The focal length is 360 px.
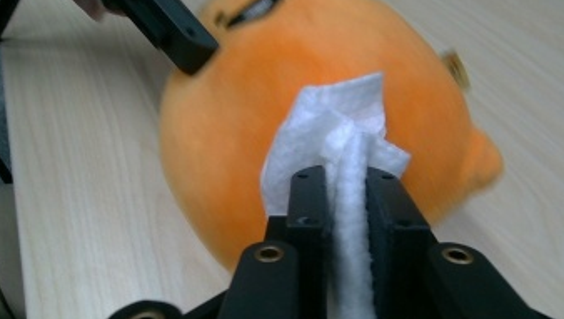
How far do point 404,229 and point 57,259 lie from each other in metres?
0.173

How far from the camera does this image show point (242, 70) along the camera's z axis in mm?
133

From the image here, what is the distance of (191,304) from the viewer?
16.3cm

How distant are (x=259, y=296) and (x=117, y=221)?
0.516 ft

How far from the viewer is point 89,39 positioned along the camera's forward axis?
296mm

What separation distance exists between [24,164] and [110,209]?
0.213ft

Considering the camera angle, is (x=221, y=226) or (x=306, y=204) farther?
(x=221, y=226)

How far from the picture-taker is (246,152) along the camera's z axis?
12.3cm

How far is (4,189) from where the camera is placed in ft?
1.076

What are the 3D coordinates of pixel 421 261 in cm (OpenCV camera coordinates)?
(2.7, 2.0, 6.9)

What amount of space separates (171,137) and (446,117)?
0.352ft

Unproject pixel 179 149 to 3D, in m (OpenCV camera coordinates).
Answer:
(-0.039, -0.004, 0.143)

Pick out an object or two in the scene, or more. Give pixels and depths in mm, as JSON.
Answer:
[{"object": "wipe", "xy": [336, 126], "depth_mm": 100}, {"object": "plush", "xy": [286, 94], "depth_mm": 121}]

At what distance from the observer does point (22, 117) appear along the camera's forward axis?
240mm

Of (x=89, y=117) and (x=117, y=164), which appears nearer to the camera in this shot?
(x=117, y=164)

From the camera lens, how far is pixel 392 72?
127mm

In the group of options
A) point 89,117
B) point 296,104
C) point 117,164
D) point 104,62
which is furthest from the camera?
point 104,62

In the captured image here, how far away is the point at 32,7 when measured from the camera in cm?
32.5
